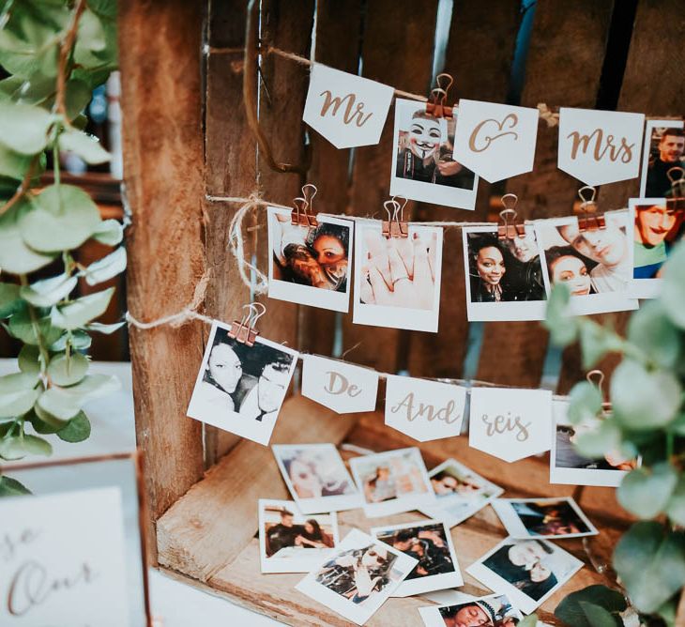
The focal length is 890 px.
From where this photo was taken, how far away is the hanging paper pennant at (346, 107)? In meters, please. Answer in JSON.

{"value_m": 0.938}

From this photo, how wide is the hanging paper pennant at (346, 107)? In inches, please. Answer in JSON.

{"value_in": 3.4}

